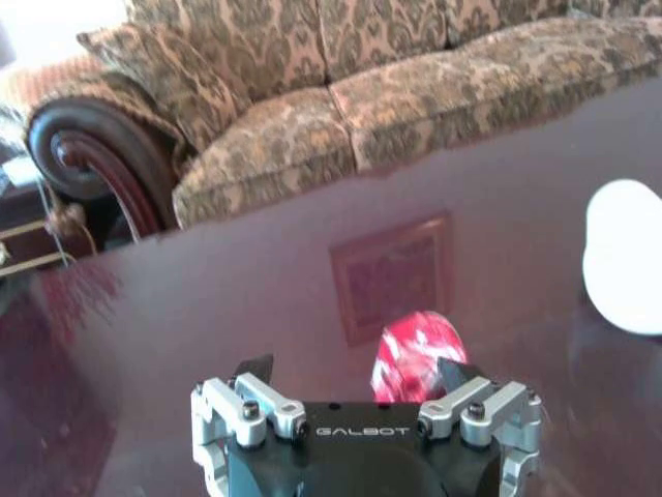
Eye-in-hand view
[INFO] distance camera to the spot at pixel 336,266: 0.412 meters
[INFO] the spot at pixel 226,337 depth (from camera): 0.363 meters
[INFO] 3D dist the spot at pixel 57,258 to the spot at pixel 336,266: 1.166 meters
